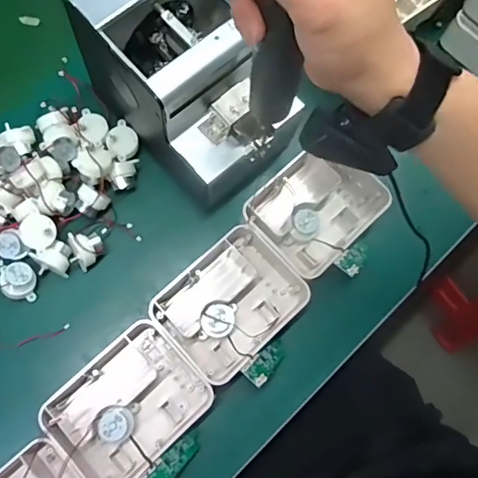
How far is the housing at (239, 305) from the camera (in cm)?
45.4
